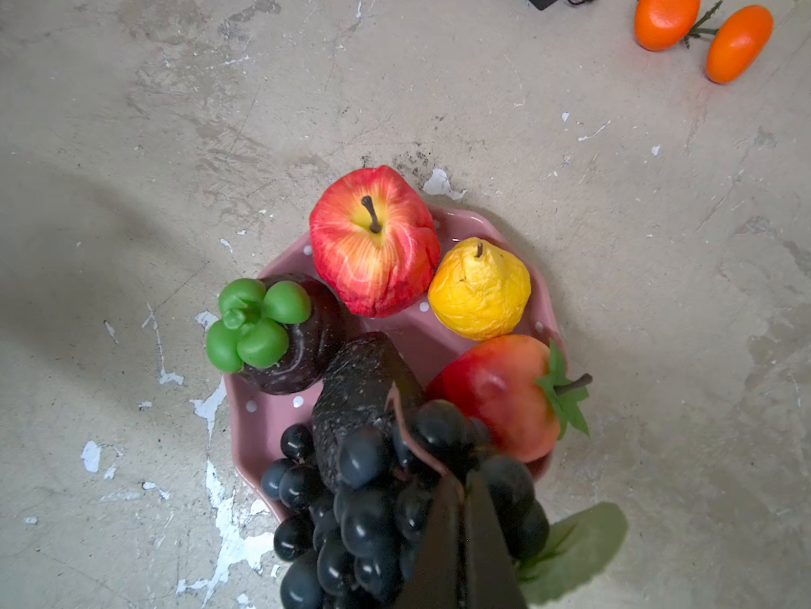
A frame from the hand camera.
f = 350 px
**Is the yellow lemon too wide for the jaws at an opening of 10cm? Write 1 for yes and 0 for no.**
0

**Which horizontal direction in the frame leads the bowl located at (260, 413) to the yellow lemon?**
right

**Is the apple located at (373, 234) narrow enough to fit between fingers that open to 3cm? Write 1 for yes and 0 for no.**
0

